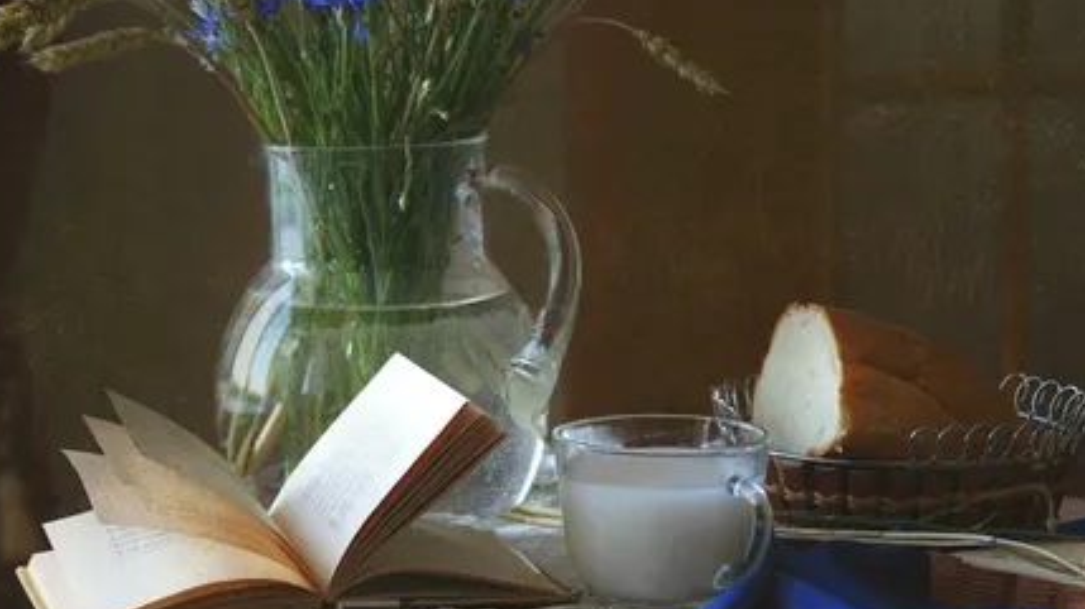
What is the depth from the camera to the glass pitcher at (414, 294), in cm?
132.3
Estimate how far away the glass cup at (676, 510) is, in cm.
116.1
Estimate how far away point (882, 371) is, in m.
1.338
